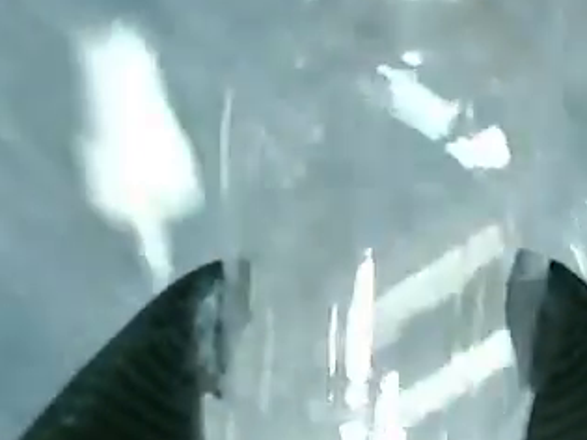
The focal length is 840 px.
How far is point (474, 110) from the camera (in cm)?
18.0
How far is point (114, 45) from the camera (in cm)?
18.9
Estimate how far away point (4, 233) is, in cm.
20.3
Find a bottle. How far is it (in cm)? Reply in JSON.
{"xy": [440, 118], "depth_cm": 17.7}
